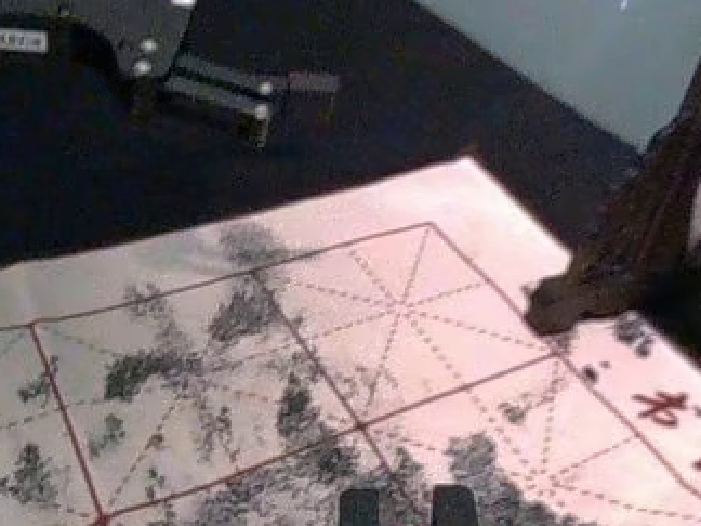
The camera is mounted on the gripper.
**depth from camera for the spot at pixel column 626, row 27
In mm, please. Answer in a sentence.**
The range from the camera to the spot at pixel column 626, row 27 is 490 millimetres.

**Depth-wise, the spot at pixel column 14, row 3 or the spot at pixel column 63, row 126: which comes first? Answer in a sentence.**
Of the spot at pixel column 14, row 3 and the spot at pixel column 63, row 126, the lower depth value goes to the spot at pixel column 14, row 3.

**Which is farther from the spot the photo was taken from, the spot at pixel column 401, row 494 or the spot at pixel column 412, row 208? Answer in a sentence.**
Of the spot at pixel column 401, row 494 and the spot at pixel column 412, row 208, the camera is farther from the spot at pixel column 412, row 208.

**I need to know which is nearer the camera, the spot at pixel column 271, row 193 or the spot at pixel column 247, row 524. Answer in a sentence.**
Out of the spot at pixel column 271, row 193 and the spot at pixel column 247, row 524, closest to the camera is the spot at pixel column 247, row 524.

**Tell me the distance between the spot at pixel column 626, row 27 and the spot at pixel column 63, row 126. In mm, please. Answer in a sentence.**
A string stretched from the spot at pixel column 626, row 27 to the spot at pixel column 63, row 126 would measure 323 millimetres.

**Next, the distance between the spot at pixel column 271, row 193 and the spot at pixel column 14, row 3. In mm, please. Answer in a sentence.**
The vector from the spot at pixel column 271, row 193 to the spot at pixel column 14, row 3 has a length of 176 millimetres.

